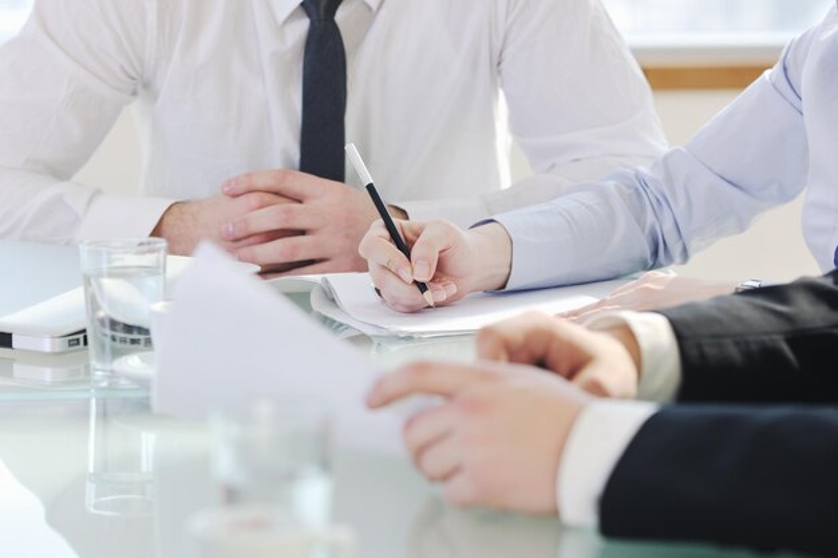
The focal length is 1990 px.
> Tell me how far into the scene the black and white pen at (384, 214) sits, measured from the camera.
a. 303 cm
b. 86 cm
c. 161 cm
c
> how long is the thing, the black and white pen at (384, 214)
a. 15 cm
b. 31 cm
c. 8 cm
a
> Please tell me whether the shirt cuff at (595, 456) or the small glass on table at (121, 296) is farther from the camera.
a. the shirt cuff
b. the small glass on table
b
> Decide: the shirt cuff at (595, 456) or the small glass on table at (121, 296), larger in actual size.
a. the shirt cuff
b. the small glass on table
b
